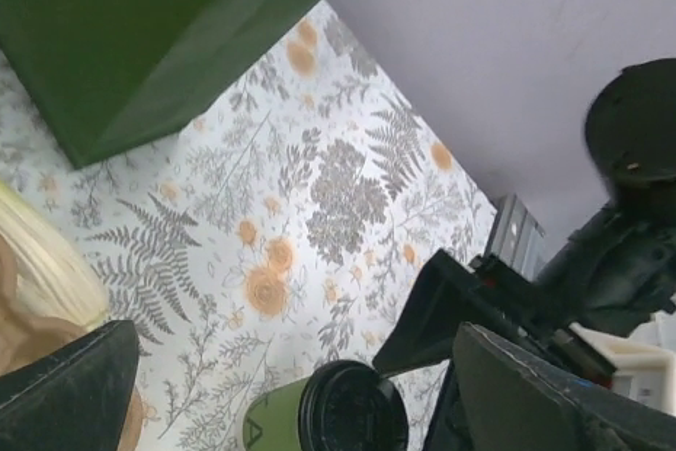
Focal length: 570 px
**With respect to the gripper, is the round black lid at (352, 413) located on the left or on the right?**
Right

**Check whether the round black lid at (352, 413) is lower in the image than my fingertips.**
Yes

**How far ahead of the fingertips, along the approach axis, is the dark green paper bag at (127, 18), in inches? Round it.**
9 inches

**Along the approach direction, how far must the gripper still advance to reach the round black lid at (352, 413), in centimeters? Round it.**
9 centimeters

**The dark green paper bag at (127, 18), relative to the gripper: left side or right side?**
Left

